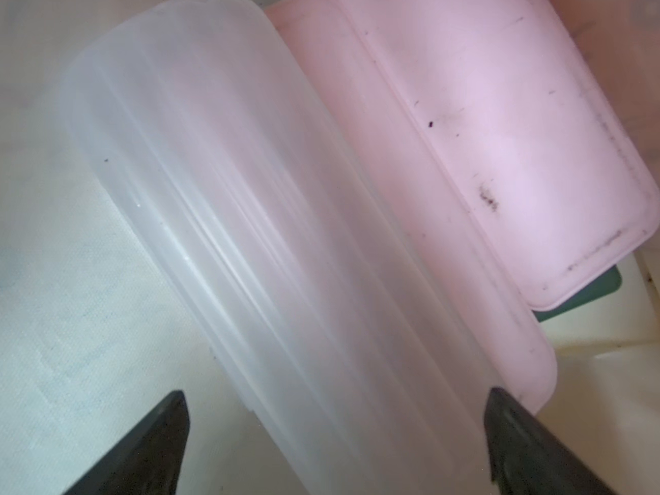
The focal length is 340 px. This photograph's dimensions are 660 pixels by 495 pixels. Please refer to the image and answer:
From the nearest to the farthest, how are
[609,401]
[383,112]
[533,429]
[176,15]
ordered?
[533,429], [176,15], [383,112], [609,401]

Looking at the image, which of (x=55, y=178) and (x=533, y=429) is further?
(x=55, y=178)

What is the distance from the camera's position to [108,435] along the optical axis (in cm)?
12.1

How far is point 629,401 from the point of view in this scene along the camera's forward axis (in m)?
0.18

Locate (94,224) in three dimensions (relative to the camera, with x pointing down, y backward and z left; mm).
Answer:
(-9, -128, 88)

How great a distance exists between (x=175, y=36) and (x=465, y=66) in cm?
13.3

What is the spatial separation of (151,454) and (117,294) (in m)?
0.07

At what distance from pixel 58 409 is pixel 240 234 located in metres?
0.08

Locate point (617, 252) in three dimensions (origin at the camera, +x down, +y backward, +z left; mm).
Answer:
(2, -179, -150)

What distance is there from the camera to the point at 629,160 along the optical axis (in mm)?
173

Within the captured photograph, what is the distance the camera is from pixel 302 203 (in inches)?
4.43

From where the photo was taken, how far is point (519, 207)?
0.17 m

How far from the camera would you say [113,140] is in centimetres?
10.3

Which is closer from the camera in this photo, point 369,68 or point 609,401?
point 369,68

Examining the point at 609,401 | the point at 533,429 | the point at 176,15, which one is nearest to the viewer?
the point at 533,429

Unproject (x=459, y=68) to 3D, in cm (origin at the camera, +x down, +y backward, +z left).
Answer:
(-8.4, -16.4, -6.5)

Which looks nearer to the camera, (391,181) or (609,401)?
(391,181)

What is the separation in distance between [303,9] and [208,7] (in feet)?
0.19

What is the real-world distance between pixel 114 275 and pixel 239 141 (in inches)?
2.74

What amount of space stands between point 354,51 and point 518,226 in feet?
0.38

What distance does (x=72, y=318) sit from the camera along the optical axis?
12.1 centimetres

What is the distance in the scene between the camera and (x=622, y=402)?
7.27 inches

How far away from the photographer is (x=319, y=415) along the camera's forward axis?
0.384 feet
